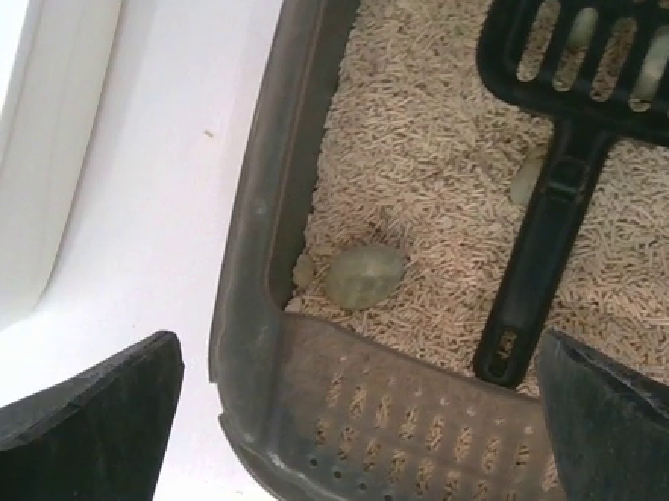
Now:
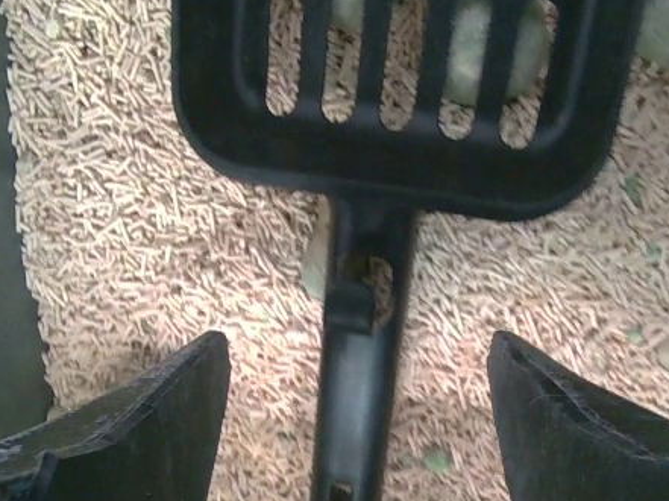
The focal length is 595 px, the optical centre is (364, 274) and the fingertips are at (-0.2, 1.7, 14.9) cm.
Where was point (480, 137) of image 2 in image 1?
[657, 108]
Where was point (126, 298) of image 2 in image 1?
[377, 189]
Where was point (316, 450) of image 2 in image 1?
[490, 315]
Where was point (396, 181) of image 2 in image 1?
[603, 114]
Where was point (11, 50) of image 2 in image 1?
[356, 20]
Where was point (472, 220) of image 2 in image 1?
[641, 163]
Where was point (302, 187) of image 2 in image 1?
[537, 111]
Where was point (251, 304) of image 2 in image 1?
[467, 204]
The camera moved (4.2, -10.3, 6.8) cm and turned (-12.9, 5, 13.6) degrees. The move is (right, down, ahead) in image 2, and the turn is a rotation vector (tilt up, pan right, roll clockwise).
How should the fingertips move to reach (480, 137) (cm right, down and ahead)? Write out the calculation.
Match in image 1: (657, 108)
Lens distortion: small
Without the rotation = (657, 108) rotated by (12.9, -5, -13.6) degrees = (556, -104)
Disparity in y = -104 - 137 = -241 px
Pixels from centre = -104 - 274 = -378 px
Depth = (focal length · move down - pixels from centre · move ahead) / disparity = (595 · (-10.3) - (-378) · 6.8) / (-241) = (-6128.5 - (-2570.4)) / (-241) = -3558.1 / (-241) = 14.8 cm
Right of the camera = (x - centre x) · depth / focal length = (480 - 364) · 14.8 / 595 = 2.9 cm
Down from the camera = (y - centre y) · depth / focal length = (137 - 274) · 14.8 / 595 = -3.4 cm
From the fingertips = (right, down, depth) - fingertips = (2.9, -3.4, 14.8) - (-0.2, 1.7, 14.9) = (3.1, -5.1, -0.1) cm
Between the fingers? no
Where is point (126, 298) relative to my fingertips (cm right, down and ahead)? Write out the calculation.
Match in image 1: (377, 189)
Lens distortion: small
Without the rotation = (377, 189) rotated by (12.9, -5, -13.6) degrees = (286, 52)
Disparity in y = 52 - 298 = -246 px
Pixels from centre = 52 - 274 = -222 px
Depth = (focal length · move down - pixels from centre · move ahead) / disparity = (595 · (-10.3) - (-222) · 6.8) / (-246) = (-6128.5 - (-1509.6)) / (-246) = -4618.9 / (-246) = 18.8 cm
Right of the camera = (x - centre x) · depth / focal length = (126 - 364) · 18.8 / 595 = -7.5 cm
Down from the camera = (y - centre y) · depth / focal length = (298 - 274) · 18.8 / 595 = 0.8 cm
From the fingertips = (right, down, depth) - fingertips = (-7.5, 0.8, 18.8) - (-0.2, 1.7, 14.9) = (-7.3, -0.9, 3.9) cm
Between the fingers? no
